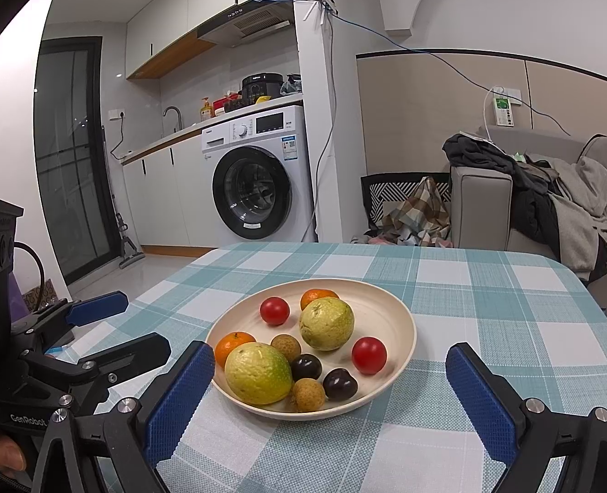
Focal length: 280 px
Question: Give a pixel on a teal checked table, and its distance along the optical axis in m. Don't guess: give "None" if it isn't shown.
Answer: (477,300), 0.28 m

Question: Depth reading at the cream plate located at (391,317) in m? Digits only. Don't guess: give "None" if it isn't shown.
Answer: 0.27

Question: Find a washing machine and give the pixel. Don't guess: give "None" if it isn't shown.
Answer: (257,180)

